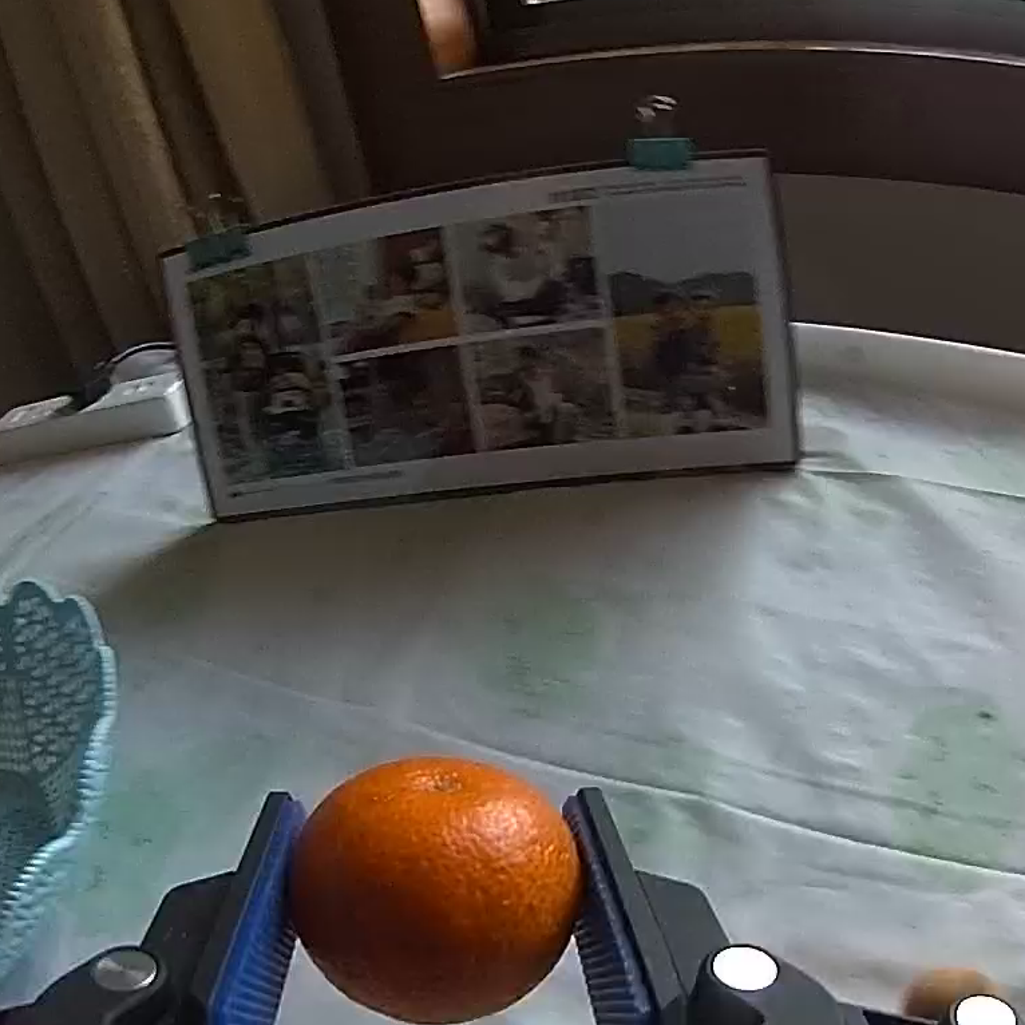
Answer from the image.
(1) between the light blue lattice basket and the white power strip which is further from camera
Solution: The white power strip is the farther one.
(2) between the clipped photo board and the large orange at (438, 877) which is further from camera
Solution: The clipped photo board is the farther one.
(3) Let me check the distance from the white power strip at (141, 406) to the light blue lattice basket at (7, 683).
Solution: Straight line: 274 mm.
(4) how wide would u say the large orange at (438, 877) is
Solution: Roughly 37 mm.
